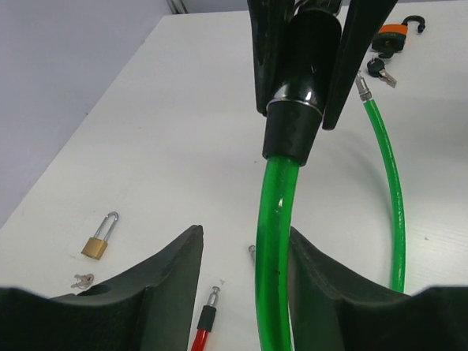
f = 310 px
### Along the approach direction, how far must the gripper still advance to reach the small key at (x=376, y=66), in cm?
35.2 cm

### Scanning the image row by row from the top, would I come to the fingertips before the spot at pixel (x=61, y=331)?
yes

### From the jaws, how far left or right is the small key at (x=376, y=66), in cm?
19.3 cm right

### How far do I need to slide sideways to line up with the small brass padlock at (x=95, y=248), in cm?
21.3 cm left

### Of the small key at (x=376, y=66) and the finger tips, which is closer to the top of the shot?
the small key at (x=376, y=66)

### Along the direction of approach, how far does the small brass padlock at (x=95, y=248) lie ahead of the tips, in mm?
135 mm

